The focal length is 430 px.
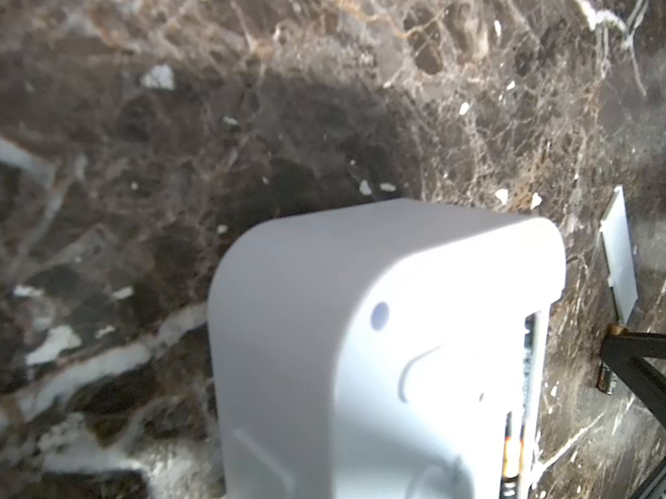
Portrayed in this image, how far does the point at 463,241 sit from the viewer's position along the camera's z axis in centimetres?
7.8

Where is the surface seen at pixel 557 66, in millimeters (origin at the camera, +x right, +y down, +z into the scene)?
(91, -69, 185)

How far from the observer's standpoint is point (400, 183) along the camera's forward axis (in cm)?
13.4

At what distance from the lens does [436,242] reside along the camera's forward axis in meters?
0.077

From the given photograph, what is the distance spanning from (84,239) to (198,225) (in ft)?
0.074

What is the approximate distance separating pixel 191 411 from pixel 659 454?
0.556 meters

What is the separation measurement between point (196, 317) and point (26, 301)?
0.032 metres

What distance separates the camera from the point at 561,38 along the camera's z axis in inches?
7.23

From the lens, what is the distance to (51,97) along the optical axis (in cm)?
7.4

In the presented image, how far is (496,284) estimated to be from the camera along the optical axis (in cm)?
8.6

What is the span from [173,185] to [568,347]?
0.236 metres

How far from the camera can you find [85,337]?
0.081 meters

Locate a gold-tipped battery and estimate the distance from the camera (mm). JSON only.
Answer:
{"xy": [607, 369], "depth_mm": 289}

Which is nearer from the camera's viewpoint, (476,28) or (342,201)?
(342,201)

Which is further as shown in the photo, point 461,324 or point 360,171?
point 360,171

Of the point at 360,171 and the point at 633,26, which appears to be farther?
the point at 633,26

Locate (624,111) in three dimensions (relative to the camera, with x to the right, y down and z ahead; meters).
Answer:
(0.153, -0.067, 0.239)

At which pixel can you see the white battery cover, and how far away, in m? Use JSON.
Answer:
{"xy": [619, 257], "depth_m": 0.266}

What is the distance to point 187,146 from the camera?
0.295 ft
